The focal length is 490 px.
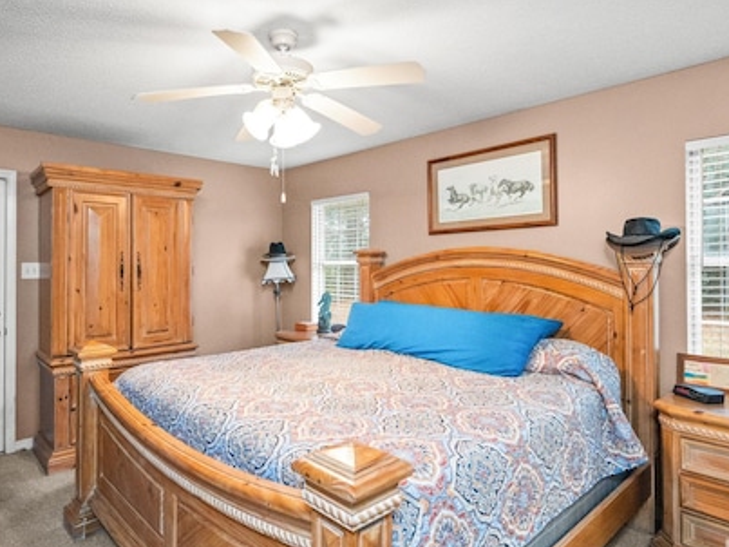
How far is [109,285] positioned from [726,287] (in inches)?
150

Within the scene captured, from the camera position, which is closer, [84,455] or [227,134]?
[84,455]

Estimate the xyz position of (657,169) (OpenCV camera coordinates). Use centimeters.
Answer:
(158, -58, 285)

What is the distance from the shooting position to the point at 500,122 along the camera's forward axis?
3.47m

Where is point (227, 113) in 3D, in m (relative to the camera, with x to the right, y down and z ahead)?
(-0.95, -1.09, 3.21)

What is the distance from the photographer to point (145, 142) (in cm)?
383

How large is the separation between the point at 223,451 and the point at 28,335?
277 centimetres

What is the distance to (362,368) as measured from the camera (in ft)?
8.81

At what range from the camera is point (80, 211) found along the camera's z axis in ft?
10.7

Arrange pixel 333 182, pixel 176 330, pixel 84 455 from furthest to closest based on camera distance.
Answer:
1. pixel 333 182
2. pixel 176 330
3. pixel 84 455

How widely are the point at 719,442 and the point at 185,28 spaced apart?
9.56 feet

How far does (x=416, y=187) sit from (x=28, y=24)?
9.14 ft

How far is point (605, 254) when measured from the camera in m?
3.06

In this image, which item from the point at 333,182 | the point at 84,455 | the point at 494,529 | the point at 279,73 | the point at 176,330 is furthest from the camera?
the point at 333,182

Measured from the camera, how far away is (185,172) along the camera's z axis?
4317mm

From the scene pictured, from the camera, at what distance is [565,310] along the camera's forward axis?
313cm

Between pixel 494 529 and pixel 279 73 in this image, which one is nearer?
pixel 494 529

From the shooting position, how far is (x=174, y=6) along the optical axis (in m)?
1.84

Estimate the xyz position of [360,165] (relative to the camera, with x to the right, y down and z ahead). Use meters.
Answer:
(-0.06, -0.98, 4.39)

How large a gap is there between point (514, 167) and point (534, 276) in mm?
753

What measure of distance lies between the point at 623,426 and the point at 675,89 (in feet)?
5.88

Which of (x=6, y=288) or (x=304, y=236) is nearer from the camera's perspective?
(x=6, y=288)

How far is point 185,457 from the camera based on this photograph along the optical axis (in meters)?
1.59
